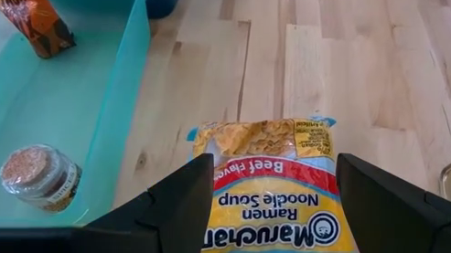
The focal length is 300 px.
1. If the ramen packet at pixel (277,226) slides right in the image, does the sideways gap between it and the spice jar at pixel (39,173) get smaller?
no
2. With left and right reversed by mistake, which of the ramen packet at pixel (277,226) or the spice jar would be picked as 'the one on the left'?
the ramen packet
